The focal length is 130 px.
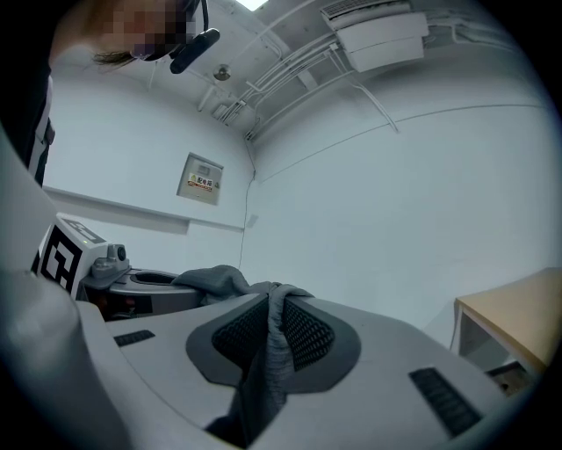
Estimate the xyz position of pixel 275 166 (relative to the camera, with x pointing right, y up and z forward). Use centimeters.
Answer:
(-6.9, 79.1, 166.3)

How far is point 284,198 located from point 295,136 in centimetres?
86.2

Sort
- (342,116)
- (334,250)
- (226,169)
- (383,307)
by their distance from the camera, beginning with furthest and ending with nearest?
(226,169)
(342,116)
(334,250)
(383,307)

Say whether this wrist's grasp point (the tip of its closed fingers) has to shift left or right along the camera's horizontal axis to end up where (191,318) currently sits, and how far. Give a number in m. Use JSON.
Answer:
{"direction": "left", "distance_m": 0.042}

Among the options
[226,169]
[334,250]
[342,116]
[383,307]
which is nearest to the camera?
[383,307]

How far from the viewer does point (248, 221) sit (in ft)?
5.444

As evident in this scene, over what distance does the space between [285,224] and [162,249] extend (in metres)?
1.299

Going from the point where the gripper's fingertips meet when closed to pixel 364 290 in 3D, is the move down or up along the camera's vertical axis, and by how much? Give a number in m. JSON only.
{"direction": "down", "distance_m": 0.404}

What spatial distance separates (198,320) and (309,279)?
116.2 centimetres

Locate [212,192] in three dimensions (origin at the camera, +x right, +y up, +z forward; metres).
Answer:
(-0.799, 0.390, 1.422)

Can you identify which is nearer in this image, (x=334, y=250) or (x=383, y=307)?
(x=383, y=307)

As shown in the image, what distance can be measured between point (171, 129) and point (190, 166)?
53.9 centimetres

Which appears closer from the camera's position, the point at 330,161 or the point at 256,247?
the point at 330,161

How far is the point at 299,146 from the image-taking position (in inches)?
57.10

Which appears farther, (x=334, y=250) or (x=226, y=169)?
(x=226, y=169)

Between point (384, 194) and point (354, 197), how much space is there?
229 mm

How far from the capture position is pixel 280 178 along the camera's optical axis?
5.111 ft

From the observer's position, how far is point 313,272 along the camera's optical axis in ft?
3.589

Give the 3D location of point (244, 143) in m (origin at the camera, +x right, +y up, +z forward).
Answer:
(-0.574, 1.319, 1.879)

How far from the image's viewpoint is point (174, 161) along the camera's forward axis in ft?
3.612

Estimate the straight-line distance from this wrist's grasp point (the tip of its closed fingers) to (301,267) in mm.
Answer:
1135

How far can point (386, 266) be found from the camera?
73.6 centimetres

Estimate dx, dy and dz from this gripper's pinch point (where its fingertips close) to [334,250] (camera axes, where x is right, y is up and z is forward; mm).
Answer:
(437, -138, 906)

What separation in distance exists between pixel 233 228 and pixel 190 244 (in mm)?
528

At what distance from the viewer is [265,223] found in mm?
1590

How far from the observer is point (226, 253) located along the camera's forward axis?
1456mm

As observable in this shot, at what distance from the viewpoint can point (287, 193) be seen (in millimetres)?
1445
